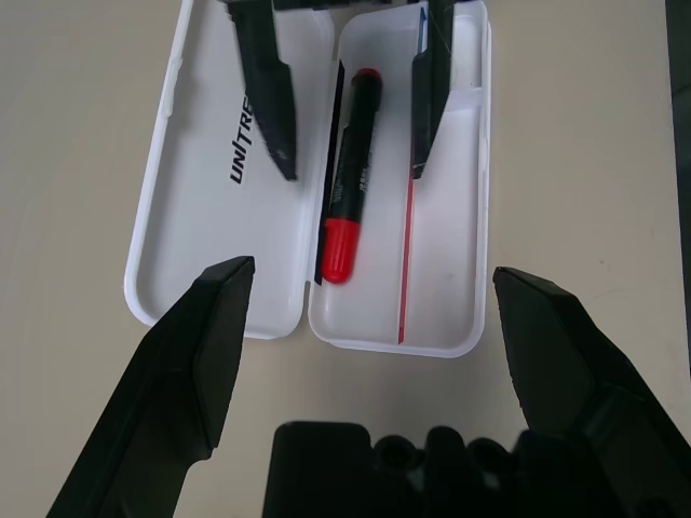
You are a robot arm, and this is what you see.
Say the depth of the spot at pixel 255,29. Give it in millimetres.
171 mm
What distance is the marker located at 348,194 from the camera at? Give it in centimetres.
22.6 cm
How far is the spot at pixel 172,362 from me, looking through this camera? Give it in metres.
0.078 m
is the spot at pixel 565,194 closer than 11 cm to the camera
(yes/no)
no
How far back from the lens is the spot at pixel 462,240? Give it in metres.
0.213 m
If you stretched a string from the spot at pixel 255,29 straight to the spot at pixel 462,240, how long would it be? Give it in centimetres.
13.3 cm
